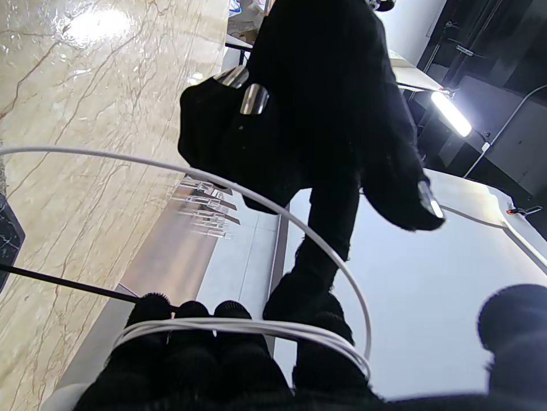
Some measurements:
Tell me which of pixel column 474, row 307 and pixel column 66, row 50 sits nearer to the lens.
1. pixel column 474, row 307
2. pixel column 66, row 50
2. pixel column 66, row 50

What is the depth value of pixel column 399, row 333?
1. 723 millimeters
2. 343 millimeters
1. 723 millimeters

I need to know: is pixel column 303, row 149 nearer the camera than pixel column 526, row 189 is?
1. No
2. Yes
2. Yes

Which of pixel column 31, row 93 or pixel column 76, row 67 is the shorter distance from the camera?
1. pixel column 31, row 93
2. pixel column 76, row 67
1. pixel column 31, row 93

How far apart are pixel column 399, row 333 and pixel column 31, row 93 in real space, point to point?
1. 474 millimeters
2. 779 millimeters
2. 779 millimeters

For the log: distance between pixel column 474, row 307 and pixel column 76, row 67?
1. 984 millimeters
2. 507 millimeters
1. 984 millimeters

